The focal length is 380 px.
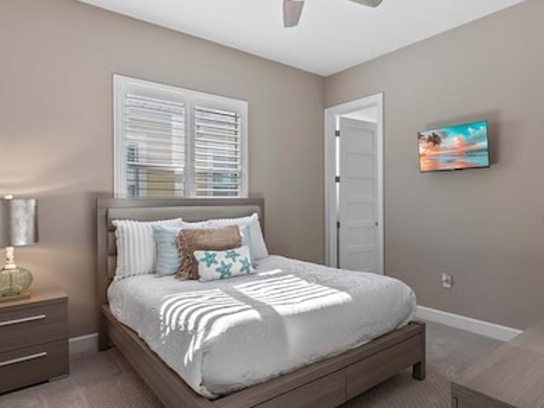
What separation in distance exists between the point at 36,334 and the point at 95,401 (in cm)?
61

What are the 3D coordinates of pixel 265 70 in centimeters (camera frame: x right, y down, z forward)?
(-5, -154, 443)

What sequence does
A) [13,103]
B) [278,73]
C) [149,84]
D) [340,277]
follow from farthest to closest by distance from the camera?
[278,73] → [149,84] → [13,103] → [340,277]

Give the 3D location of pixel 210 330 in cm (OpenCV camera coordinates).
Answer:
(-27, 58, 178)

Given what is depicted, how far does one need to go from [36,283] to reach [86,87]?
1632mm

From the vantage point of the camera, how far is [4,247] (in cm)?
267

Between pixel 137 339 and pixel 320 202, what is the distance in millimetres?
2889

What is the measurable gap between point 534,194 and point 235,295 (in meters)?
2.52

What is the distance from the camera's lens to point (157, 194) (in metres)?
3.74

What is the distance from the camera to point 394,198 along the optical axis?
4.09 metres

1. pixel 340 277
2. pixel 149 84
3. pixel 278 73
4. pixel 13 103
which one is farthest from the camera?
pixel 278 73

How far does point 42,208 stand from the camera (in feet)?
10.5

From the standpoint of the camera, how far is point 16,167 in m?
3.11

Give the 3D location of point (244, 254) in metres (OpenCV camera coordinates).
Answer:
(-0.20, 0.40, 3.09)

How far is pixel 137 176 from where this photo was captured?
3.65 metres

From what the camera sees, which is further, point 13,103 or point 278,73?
point 278,73

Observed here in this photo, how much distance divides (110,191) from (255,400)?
7.86 feet

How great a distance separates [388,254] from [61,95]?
11.3ft

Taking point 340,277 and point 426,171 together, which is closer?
point 340,277

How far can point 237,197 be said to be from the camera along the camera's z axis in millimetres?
4206

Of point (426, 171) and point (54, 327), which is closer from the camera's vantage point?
point (54, 327)

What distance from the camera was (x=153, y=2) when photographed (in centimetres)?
329

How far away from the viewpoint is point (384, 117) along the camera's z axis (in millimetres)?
4160
